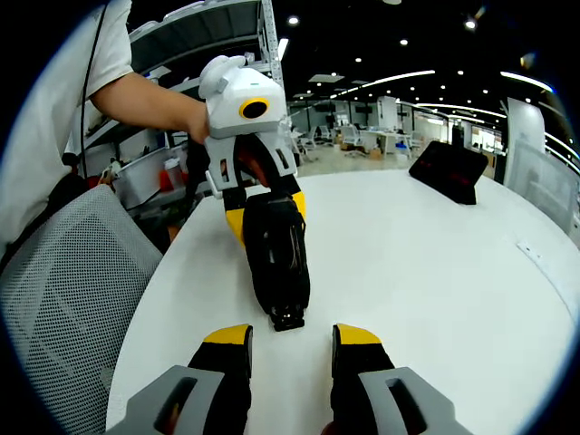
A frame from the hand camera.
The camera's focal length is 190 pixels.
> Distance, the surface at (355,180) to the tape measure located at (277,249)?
Estimated: 36.5 cm.
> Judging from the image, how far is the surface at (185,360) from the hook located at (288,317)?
The distance is about 9.6 cm.
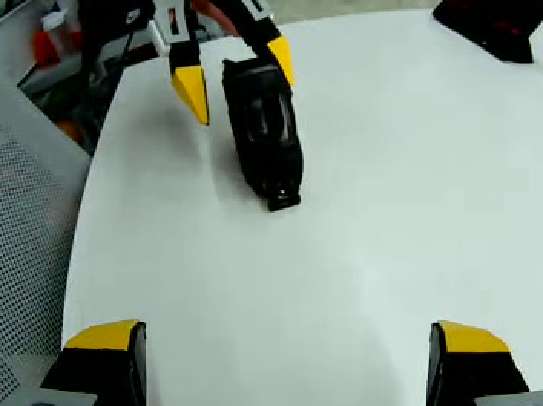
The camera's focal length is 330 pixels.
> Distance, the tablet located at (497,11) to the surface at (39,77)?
Estimated: 129.4 cm.
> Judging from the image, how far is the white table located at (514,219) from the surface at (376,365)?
The distance is about 14.7 cm.
